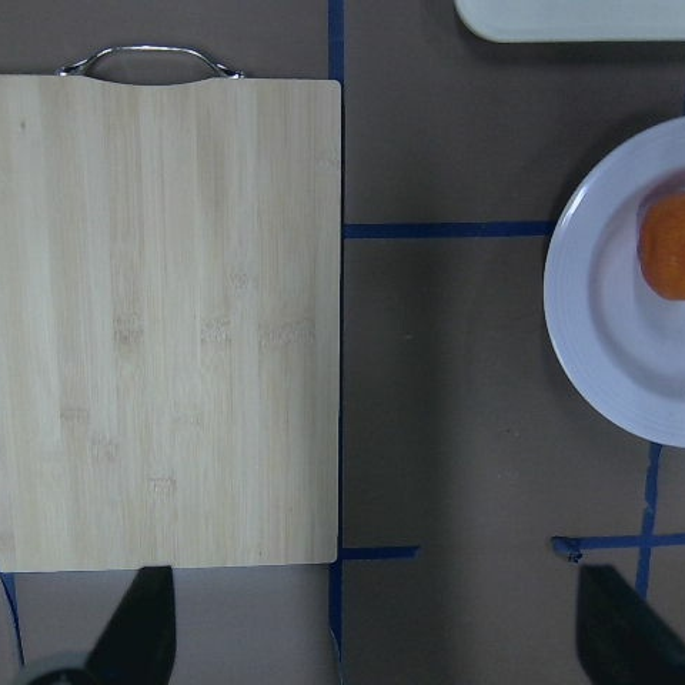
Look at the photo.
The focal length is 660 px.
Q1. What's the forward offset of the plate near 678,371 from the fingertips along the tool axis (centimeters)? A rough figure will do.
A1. Only counting the approach direction, the plate near 678,371 is forward of the fingertip plane by 32 cm.

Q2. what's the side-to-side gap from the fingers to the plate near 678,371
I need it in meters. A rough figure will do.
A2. Laterally, the plate near 678,371 lies away from the gripper tips by 0.24 m right.

